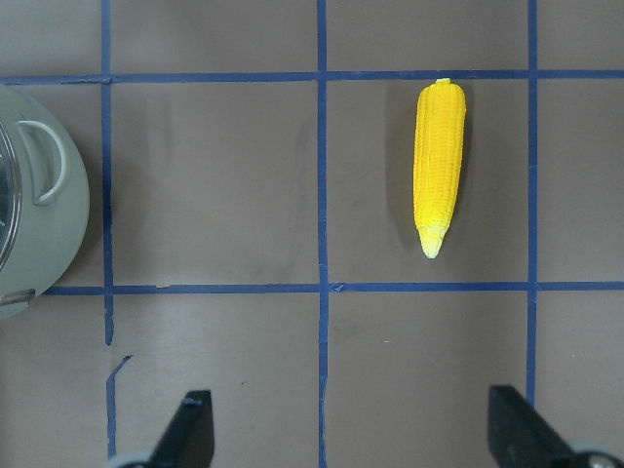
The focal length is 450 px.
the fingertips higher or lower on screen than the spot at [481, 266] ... lower
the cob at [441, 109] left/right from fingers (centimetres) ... 11.5 to the right
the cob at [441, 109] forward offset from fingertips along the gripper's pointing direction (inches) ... 12.6
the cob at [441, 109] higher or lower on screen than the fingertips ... higher
